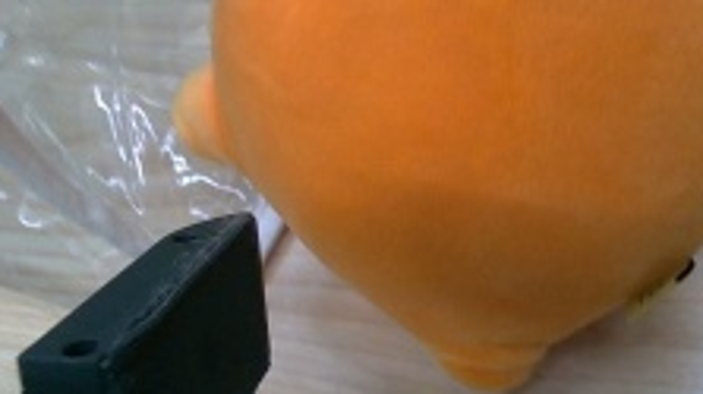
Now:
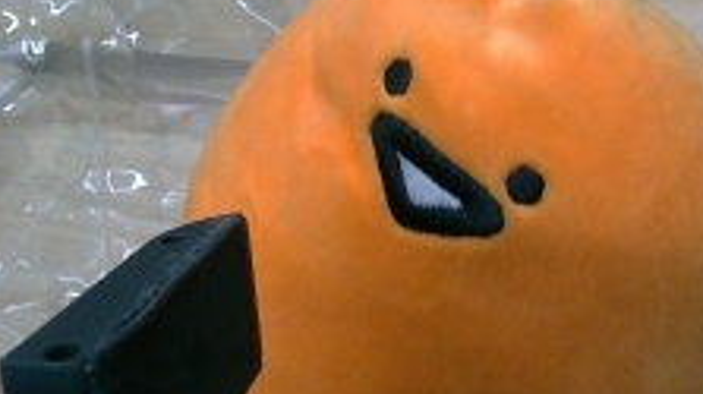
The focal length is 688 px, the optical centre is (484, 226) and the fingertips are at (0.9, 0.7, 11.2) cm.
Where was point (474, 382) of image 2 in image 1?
[544, 81]
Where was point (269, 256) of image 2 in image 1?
out of view
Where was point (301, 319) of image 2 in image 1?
[359, 29]
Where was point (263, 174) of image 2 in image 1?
out of view
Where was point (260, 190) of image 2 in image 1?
out of view
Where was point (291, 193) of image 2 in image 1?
out of view
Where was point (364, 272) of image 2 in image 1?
out of view
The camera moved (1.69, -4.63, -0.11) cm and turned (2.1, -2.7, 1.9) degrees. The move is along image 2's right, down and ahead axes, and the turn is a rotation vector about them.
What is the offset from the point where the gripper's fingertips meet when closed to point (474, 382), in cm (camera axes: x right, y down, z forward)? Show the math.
Match in image 1: (544, 81)
Lens distortion: small
Without the rotation = (544, 81) rotated by (-2.1, 2.7, -1.9) degrees = (572, 104)
Disparity in y = 104 − 382 = -278 px
Pixels from centre = 104 − 226 = -122 px
Depth = (focal length × move down − pixels from centre × move ahead) / disparity = (688 × (-4.63) − (-122) × (-0.11)) / (-278) = (-3185.44 − 13.42) / (-278) = -3198.86 / (-278) = 11.5 cm
Right of the camera = (x − centre x) × depth / focal length = (474 − 484) × 11.5 / 688 = -0.2 cm
Down from the camera = (y − centre y) × depth / focal length = (382 − 226) × 11.5 / 688 = 2.6 cm
Offset = (right, down, depth) − fingertips = (-0.2, 2.6, 11.5) − (0.9, 0.7, 11.2) = (-1.1, 1.9, 0.3) cm
Between the fingers? no
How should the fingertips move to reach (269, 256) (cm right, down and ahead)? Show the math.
Match in image 1: out of view, so can't triangulate
Estimated depth ≈ 11.5 cm
Right of the camera = (x − centre x) × depth / focal length = (269 − 484) × 11.5 / 688 = -3.6 cm
Down from the camera = (y − centre y) × depth / focal length = (256 − 226) × 11.5 / 688 = 0.5 cm
Offset = (right, down, depth) − fingertips = (-3.6, 0.5, 11.5) − (0.9, 0.7, 11.2) = (-4.5, -0.2, 0.3) cm
Between the fingers? maybe
